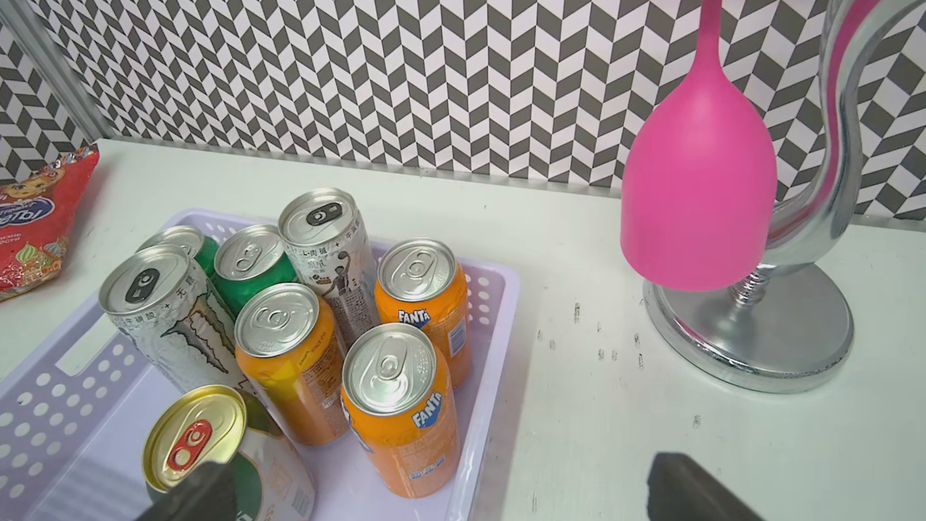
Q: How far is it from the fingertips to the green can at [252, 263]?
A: 24.8 cm
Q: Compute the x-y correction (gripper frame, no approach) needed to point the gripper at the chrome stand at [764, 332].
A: 26.8 cm to the right; 13.0 cm down
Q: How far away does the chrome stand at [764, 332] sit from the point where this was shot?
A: 33.5 cm
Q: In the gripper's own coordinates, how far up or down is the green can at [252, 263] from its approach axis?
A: 7.4 cm down
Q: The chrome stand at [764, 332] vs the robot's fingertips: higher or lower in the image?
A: higher
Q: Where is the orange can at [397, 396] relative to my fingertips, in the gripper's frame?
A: 1.1 cm to the left; 9.3 cm down; 10.8 cm forward
